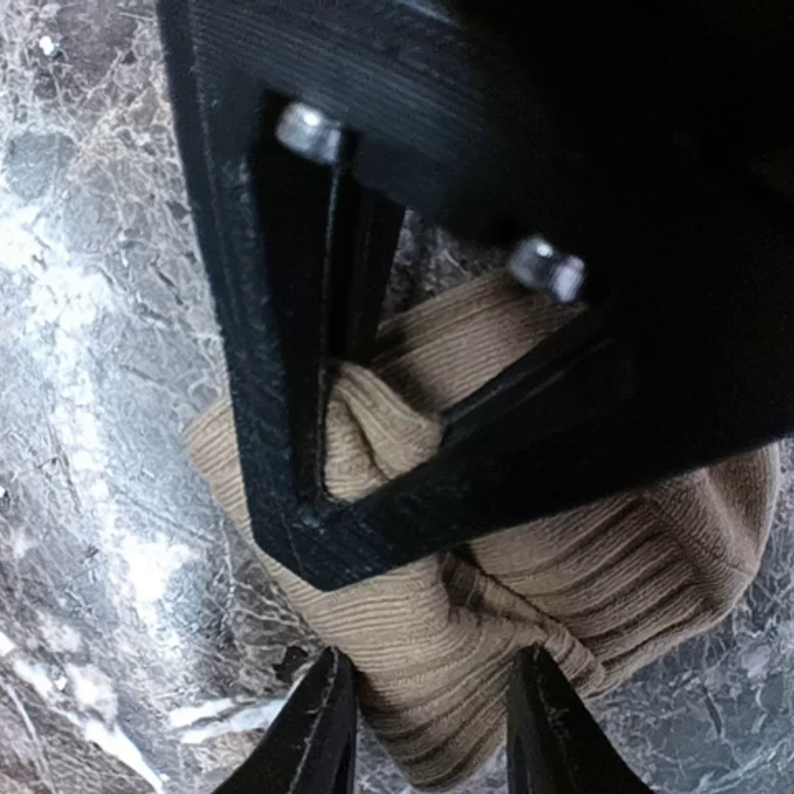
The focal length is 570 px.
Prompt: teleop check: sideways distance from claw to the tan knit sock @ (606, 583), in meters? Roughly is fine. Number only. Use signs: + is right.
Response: 0.03

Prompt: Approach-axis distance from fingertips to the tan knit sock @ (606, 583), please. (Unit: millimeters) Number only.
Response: 14

